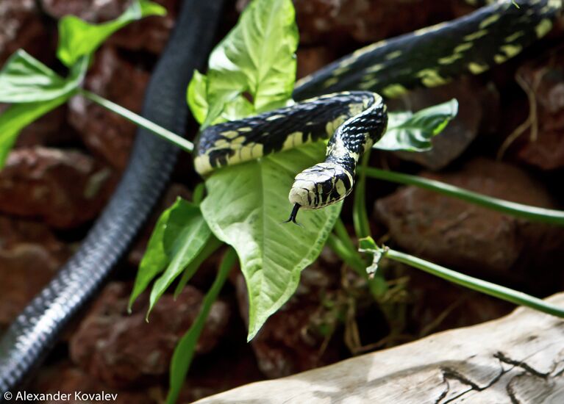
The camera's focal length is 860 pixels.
### How far is it from the green plant stem at x=140, y=121 over to the green leaf at x=262, y=227 (mm)? Answer in JSON.
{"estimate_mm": 142}

### The spot at pixel x=554, y=128 and the red-brown rock at x=139, y=338: distance (mm)? Answer in JSON.
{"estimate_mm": 352}

### How far back from the lens is the red-brown rock at x=139, y=338 (mm)? Answer in JSON.
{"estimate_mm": 674}

### Can you measure the spot at pixel x=359, y=134 to the spot at pixel x=99, y=277 (mm)? Answer in JSON.
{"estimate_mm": 296}

### Okay, the green leaf at x=262, y=227 versus the green plant stem at x=140, y=121: which one's closer to the camera? Answer in JSON.
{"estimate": "green leaf"}

